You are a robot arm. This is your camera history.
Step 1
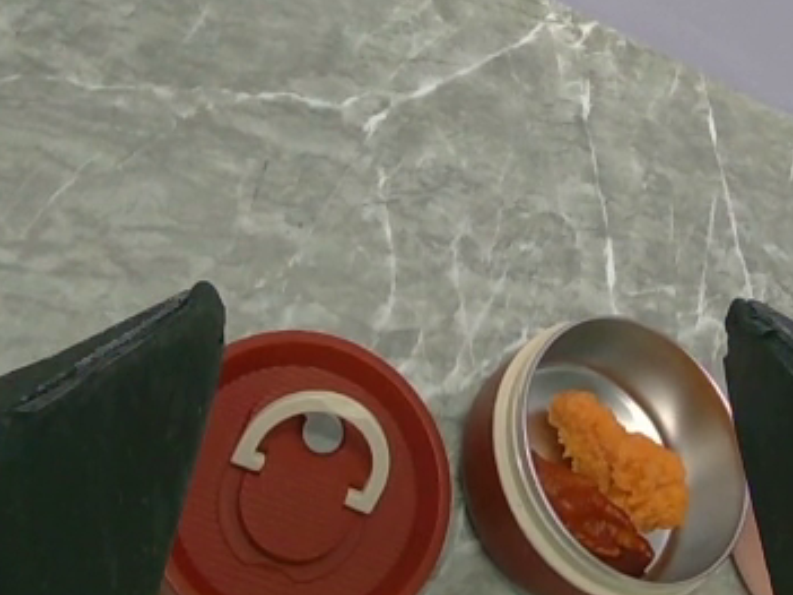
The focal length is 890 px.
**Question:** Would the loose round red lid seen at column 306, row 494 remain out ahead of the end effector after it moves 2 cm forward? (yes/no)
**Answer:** Yes

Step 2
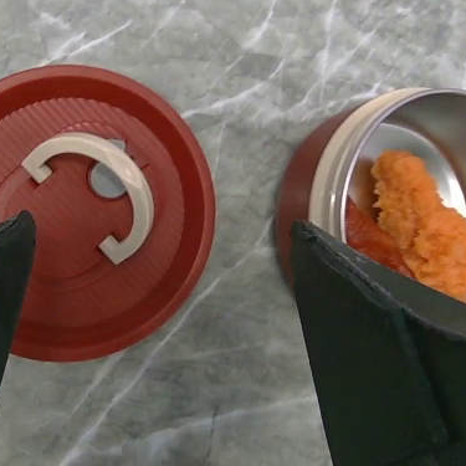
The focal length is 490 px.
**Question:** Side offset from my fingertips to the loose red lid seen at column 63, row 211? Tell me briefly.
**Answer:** About 4.0 cm left.

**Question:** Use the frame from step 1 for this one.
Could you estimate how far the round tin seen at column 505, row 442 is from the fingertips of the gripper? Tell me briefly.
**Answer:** About 19.8 cm straight-line.

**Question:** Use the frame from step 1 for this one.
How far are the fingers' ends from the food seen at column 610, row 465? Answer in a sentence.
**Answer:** The food seen at column 610, row 465 is 23.7 cm away.

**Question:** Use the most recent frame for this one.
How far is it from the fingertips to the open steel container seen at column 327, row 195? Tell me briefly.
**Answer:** 7.1 cm in a straight line.

